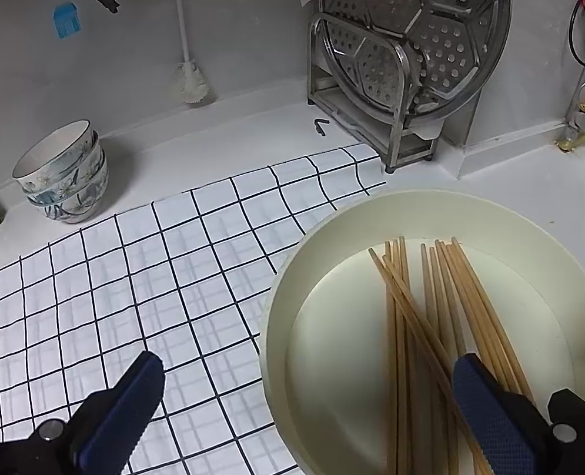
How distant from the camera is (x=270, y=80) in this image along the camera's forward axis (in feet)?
1.75

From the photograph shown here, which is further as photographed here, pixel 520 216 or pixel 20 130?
pixel 20 130

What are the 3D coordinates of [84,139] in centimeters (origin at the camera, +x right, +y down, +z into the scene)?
(-23.5, -11.3, 34.9)

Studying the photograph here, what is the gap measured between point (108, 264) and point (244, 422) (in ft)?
0.73

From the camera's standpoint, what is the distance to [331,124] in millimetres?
527

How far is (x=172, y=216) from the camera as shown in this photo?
38.4cm

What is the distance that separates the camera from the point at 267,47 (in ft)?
1.60

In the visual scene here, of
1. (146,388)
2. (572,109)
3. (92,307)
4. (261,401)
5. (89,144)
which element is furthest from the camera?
(572,109)

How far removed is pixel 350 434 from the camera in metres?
0.22

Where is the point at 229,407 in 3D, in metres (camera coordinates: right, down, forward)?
(-0.051, 0.134, 0.262)

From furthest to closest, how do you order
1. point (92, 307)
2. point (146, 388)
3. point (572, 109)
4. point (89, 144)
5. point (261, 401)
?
1. point (572, 109)
2. point (89, 144)
3. point (92, 307)
4. point (261, 401)
5. point (146, 388)

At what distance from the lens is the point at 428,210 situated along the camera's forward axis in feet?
1.04

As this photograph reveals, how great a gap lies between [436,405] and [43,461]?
0.841ft

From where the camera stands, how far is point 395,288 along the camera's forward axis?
11.81 inches

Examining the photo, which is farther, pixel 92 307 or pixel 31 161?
pixel 31 161

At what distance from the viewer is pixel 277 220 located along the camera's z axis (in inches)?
15.53

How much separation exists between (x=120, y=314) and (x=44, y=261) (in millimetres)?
135

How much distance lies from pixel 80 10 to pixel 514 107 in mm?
594

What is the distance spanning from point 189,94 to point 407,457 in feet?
1.64

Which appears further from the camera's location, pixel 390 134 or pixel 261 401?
pixel 390 134

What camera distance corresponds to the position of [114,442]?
68 millimetres

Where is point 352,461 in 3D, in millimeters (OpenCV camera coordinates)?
(40, 153, 211)

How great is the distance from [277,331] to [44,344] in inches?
9.96
